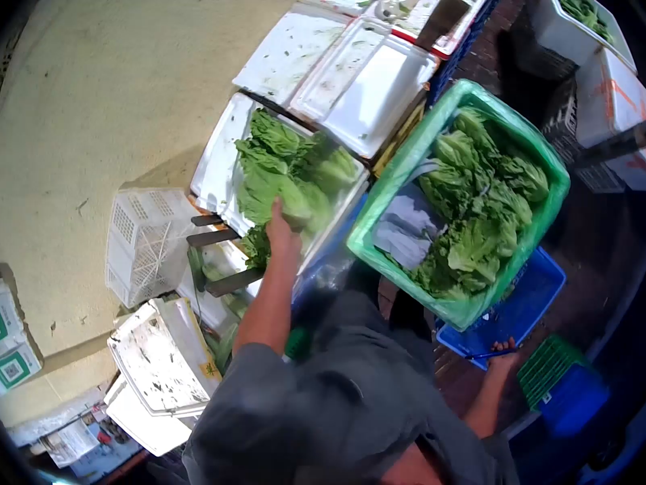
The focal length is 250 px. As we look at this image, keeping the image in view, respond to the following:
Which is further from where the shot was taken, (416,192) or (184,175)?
(184,175)

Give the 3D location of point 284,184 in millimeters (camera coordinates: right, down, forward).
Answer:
(-88, -133, 551)

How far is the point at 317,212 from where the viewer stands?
2.372 feet

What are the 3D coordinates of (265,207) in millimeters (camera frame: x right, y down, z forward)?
(-135, -82, 572)

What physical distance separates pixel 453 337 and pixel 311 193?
0.940 meters

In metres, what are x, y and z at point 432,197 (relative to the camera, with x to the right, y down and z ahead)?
(0.293, -0.118, 0.611)

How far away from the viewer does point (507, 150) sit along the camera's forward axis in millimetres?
544

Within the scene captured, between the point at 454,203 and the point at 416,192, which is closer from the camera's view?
the point at 454,203

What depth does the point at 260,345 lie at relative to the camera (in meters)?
0.338

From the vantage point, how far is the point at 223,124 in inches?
31.67

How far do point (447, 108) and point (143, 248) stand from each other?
1.056m

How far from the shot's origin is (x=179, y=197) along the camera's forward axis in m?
0.904

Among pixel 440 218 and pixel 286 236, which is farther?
pixel 440 218

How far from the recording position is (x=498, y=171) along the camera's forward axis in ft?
1.894

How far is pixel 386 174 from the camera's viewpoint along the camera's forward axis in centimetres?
64.8

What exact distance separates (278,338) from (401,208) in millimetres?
475

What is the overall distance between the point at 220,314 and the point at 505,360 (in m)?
1.115

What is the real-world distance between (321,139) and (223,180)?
40.0 cm

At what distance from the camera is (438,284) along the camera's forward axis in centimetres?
63.6

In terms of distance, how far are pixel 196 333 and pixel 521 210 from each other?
43.20 inches

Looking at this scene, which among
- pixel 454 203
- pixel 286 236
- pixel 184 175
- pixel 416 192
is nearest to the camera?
pixel 286 236

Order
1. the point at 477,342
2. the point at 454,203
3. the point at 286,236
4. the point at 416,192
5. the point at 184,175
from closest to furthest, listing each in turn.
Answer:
1. the point at 286,236
2. the point at 454,203
3. the point at 416,192
4. the point at 184,175
5. the point at 477,342

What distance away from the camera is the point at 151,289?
2.847ft
